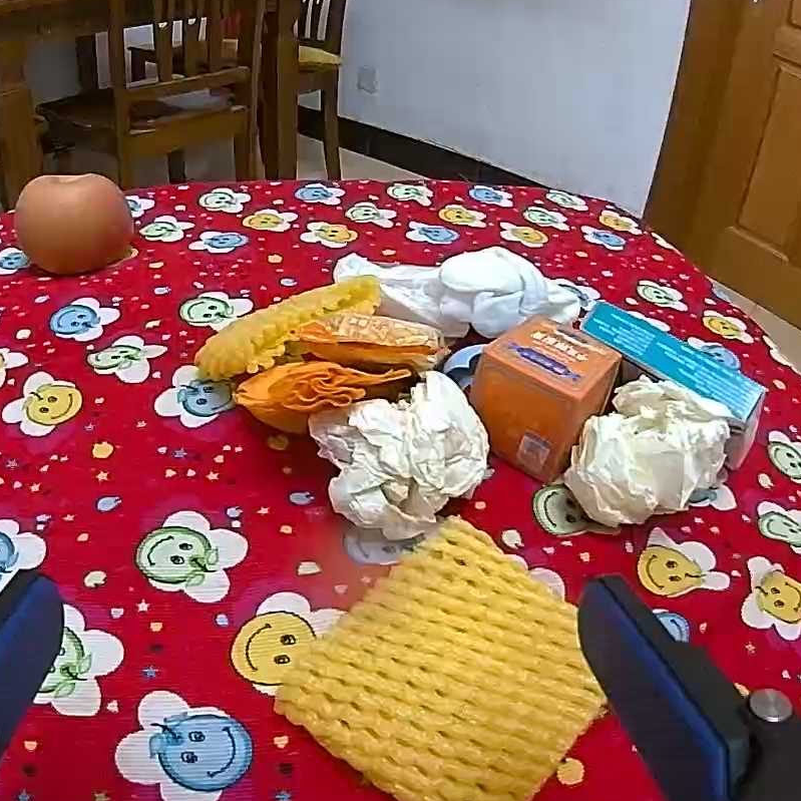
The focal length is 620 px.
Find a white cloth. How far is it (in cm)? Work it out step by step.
Position in the image: (490, 290)
Edges: (456, 255), (460, 336)
Span in the image = √((460 − 456)² + (336 − 255)²) = 81 px
True span ≈ 3.9 cm
Distance = focal length × true span / span in the image = 620 × 3.9 / 81 = 29.9 cm
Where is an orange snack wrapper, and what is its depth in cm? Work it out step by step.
Position in the image: (351, 340)
Edges: (295, 333), (446, 348)
Span in the image = √((446 − 295)² + (348 − 333)²) = 152 px
True span ≈ 5.4 cm
Distance = focal length × true span / span in the image = 620 × 5.4 / 152 = 22.0 cm
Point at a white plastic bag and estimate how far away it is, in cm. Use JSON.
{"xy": [641, 457], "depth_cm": 19.6}
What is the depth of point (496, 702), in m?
0.145
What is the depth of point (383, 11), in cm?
183.4
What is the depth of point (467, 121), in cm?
184.7
